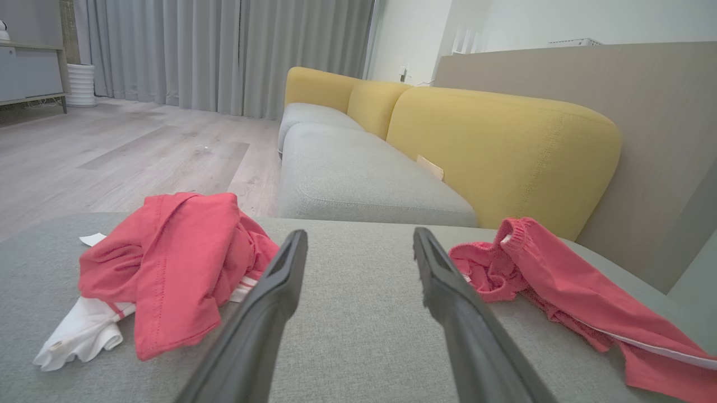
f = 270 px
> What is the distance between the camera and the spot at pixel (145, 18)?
275.7 cm
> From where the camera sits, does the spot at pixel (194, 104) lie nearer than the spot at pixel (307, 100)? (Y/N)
N
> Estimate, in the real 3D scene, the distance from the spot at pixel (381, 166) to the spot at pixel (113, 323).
79.6 cm
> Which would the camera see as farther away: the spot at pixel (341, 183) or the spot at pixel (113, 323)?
the spot at pixel (341, 183)
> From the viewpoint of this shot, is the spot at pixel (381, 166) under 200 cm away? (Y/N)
Y
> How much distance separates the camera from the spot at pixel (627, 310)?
28.0 cm
